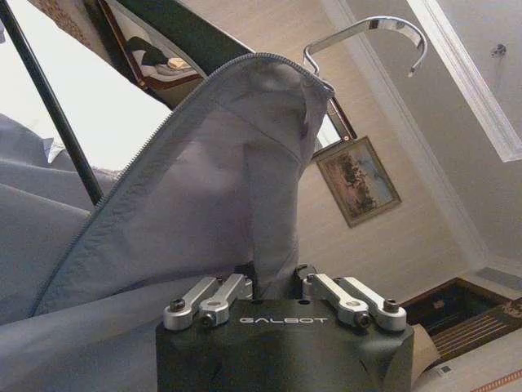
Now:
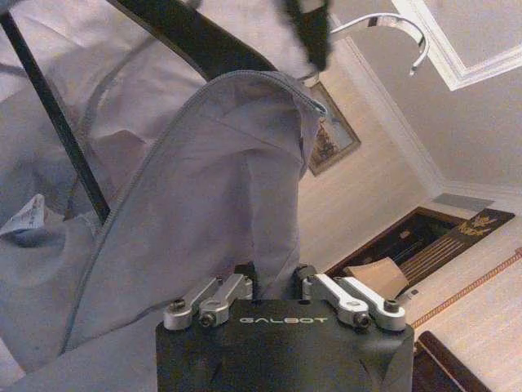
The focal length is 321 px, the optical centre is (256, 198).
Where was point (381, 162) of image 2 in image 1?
[421, 223]
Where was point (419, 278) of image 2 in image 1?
[452, 355]
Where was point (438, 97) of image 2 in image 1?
[488, 166]
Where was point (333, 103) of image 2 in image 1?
[377, 159]
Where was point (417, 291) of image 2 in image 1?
[449, 368]
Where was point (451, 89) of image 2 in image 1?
[503, 160]
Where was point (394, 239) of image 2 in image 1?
[427, 308]
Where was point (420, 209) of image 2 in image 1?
[459, 280]
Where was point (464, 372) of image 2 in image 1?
out of view
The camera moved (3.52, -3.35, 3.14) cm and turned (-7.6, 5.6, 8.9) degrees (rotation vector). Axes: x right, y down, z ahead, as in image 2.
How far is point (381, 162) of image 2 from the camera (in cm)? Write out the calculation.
Same point in image 1: (421, 223)
Lens distortion: small
Corrected for the turn = (421, 223) rotated by (7.6, -5.6, -8.9) degrees = (382, 158)
Disparity in y = 158 - 162 = -4 px, too small to triangulate
Depth by eye ~ 354.6 cm
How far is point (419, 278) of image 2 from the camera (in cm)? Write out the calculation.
Same point in image 1: (452, 355)
Lens distortion: small
Corrected for the turn = (452, 355) rotated by (7.6, -5.6, -8.9) degrees = (420, 272)
Disparity in y = 272 - 278 = -6 px, too small to triangulate
Depth by eye ~ 245.8 cm
